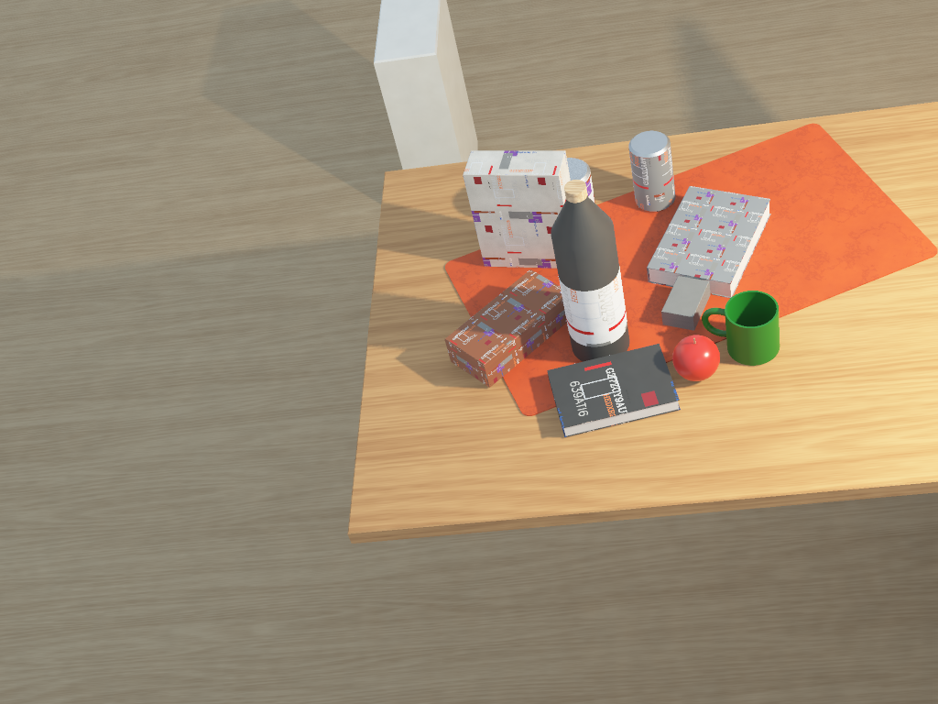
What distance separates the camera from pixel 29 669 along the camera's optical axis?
294.7cm

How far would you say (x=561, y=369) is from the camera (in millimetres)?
2053

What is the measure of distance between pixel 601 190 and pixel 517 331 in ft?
1.283

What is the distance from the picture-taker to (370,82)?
13.765ft

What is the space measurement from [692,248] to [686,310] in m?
0.131

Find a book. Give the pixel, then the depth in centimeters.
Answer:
(710, 239), 216.8 centimeters

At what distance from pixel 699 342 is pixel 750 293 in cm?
10.9

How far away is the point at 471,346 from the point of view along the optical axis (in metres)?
2.075

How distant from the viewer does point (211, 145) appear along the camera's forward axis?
13.521ft

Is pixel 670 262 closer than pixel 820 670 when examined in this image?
Yes

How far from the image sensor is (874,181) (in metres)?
2.241

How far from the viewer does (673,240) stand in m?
2.182

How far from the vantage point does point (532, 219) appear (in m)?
2.165

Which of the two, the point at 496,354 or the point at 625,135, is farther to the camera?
the point at 625,135

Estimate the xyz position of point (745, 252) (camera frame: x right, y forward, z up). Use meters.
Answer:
(0.424, 2.135, 0.152)

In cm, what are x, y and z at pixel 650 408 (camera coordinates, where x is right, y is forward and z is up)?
(25.8, 197.8, -8.0)

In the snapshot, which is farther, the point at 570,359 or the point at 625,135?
the point at 625,135

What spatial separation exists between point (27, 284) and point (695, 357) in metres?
2.415

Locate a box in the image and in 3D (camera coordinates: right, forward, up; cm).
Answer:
[507, 328], at (5.8, 208.8, 3.5)
